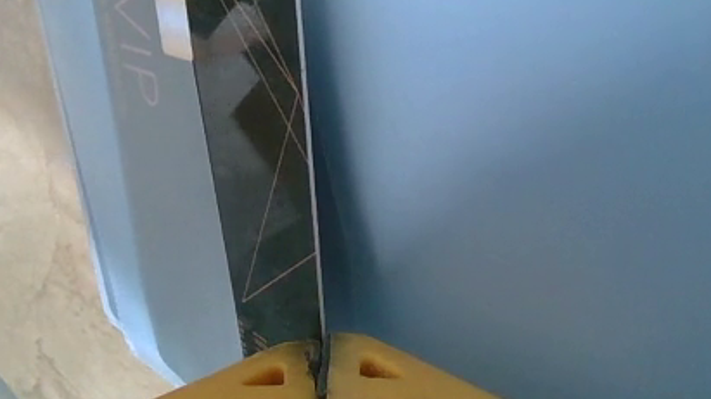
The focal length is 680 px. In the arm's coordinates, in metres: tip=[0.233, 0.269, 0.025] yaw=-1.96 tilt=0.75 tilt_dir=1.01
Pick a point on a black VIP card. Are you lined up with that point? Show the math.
Black VIP card: at (225, 168)
Where the gripper would land if it went straight down: (365, 342)
Error right in the picture ≈ -0.020 m
Error up in the picture ≈ 0.024 m
Picture right, in the arm's axes = (cos(yaw), sin(yaw)) = (cos(-1.96), sin(-1.96)) = (-0.379, -0.925)
Picture up, in the arm's axes = (-sin(yaw), cos(yaw)) = (0.925, -0.379)
Move = error right · picture right + error up · picture up = -0.020 · (-0.379, -0.925) + 0.024 · (0.925, -0.379) = (0.030, 0.009) m
Target = tip + move = (0.233, 0.269) + (0.030, 0.009) = (0.263, 0.278) m
Length of the move = √(0.030² + 0.009²) = 0.031 m
Lined up (within 0.02 m)? 0.031 ≥ 0.02, so no
